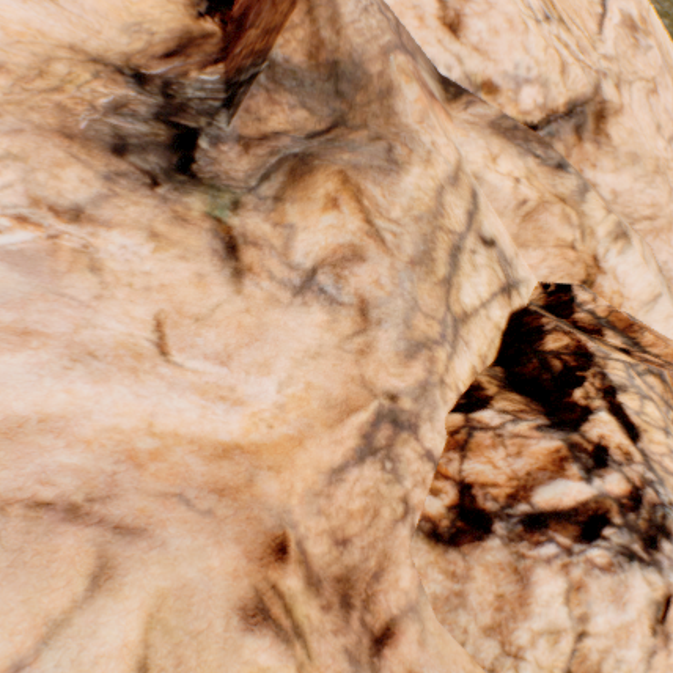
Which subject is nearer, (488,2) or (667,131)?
(488,2)

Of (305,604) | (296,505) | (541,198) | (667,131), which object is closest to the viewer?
(305,604)

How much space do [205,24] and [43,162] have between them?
4.02 metres

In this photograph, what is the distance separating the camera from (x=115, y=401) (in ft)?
11.9

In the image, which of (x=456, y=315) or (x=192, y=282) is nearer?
(x=192, y=282)

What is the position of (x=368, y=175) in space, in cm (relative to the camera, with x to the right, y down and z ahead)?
(37, -181, 560)

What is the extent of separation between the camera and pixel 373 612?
11.5 ft

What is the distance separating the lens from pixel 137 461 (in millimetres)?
3384

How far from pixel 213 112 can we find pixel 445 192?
3.09 meters

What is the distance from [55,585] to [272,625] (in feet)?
4.07

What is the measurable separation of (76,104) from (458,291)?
187 inches

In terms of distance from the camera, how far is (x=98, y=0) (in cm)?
705

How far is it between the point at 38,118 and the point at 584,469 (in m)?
6.20

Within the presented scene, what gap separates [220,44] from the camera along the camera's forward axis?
7.22 metres

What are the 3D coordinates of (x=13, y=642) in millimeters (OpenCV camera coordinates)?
(-1487, 1409, 2373)

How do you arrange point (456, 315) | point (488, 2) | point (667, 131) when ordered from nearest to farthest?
point (456, 315) → point (488, 2) → point (667, 131)

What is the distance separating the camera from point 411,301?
514cm

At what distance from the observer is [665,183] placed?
9745 mm

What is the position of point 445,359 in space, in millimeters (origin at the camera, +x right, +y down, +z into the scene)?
(1120, 230, 5112)

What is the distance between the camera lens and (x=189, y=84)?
260 inches

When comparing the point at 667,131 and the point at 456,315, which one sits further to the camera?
the point at 667,131

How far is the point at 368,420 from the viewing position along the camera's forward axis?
446 cm

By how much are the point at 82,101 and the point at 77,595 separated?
520 centimetres
